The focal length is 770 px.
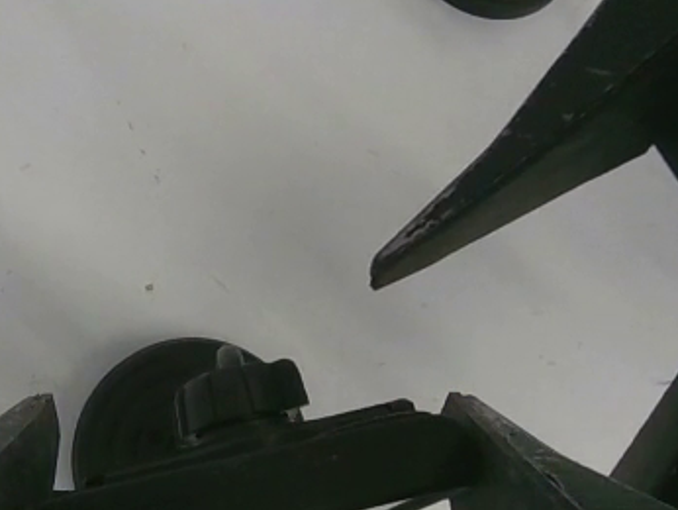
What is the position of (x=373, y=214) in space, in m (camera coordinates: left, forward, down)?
(-0.018, 0.417, -0.020)

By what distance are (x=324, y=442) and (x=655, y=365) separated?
0.368 meters

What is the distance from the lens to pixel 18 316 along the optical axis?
0.352 metres

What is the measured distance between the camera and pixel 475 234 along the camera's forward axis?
18.8 centimetres

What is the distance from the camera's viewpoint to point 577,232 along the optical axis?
1.481ft

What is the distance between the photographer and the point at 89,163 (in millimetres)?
381

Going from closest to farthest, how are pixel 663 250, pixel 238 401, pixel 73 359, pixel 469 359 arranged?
pixel 238 401 < pixel 73 359 < pixel 469 359 < pixel 663 250

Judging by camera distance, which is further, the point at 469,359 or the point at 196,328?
the point at 469,359

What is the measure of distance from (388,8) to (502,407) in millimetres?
235

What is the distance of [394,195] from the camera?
424 mm

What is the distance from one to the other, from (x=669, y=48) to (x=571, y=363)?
0.307 meters

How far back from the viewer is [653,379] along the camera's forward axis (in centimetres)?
44.1

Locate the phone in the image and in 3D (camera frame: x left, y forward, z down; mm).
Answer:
(238, 489), at (17, 122, 39)

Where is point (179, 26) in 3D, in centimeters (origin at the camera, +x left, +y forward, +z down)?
(8.7, 41.5, -12.3)

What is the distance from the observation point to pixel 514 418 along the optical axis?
411mm

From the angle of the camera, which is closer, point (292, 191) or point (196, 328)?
point (196, 328)

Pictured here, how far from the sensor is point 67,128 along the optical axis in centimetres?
38.3
